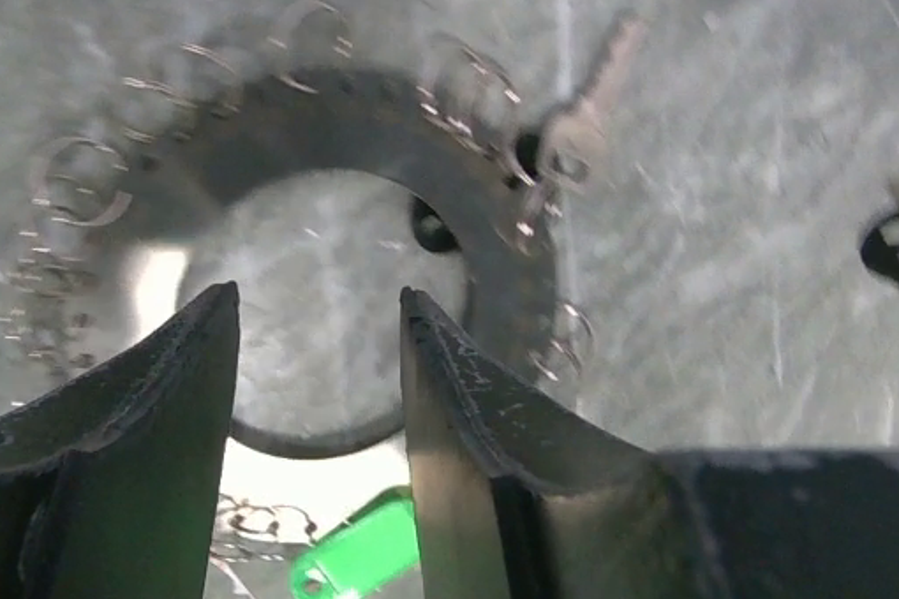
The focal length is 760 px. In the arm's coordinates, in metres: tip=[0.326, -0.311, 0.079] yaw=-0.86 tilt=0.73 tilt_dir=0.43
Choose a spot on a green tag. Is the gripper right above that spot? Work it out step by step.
Green tag: pixel (364, 555)
Spot straight below the gripper: (270, 232)
Offset right in the image ≈ 0.026 m
Offset up in the image ≈ -0.097 m
Image right, in the arm's axes = (cos(yaw), sin(yaw)) = (cos(-0.86), sin(-0.86)) = (0.652, -0.758)
Image up, in the arm's axes = (-sin(yaw), cos(yaw)) = (0.758, 0.652)
Move = offset right × image right + offset up × image up = 0.026 × (0.652, -0.758) + (-0.097) × (0.758, 0.652) = (-0.057, -0.083) m
Goal = tip + move = (0.326, -0.311) + (-0.057, -0.083) = (0.269, -0.394) m
Distance to move = √((-0.057)² + (-0.083)²) = 0.101 m
Lined up (within 0.02 m)? 0.101 ≥ 0.02, so no
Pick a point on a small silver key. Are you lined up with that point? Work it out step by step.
Small silver key: pixel (572, 147)
Spot straight below the gripper: (270, 232)
Offset right in the image ≈ 0.088 m
Offset up in the image ≈ 0.023 m
Image right, in the arm's axes = (cos(yaw), sin(yaw)) = (cos(-0.86), sin(-0.86)) = (0.652, -0.758)
Image up, in the arm's axes = (-sin(yaw), cos(yaw)) = (0.758, 0.652)
Move = offset right × image right + offset up × image up = 0.088 × (0.652, -0.758) + 0.023 × (0.758, 0.652) = (0.075, -0.052) m
Goal = tip + move = (0.326, -0.311) + (0.075, -0.052) = (0.401, -0.363) m
Distance to move = √(0.075² + (-0.052)²) = 0.091 m
Lined up (within 0.02 m)? 0.091 ≥ 0.02, so no
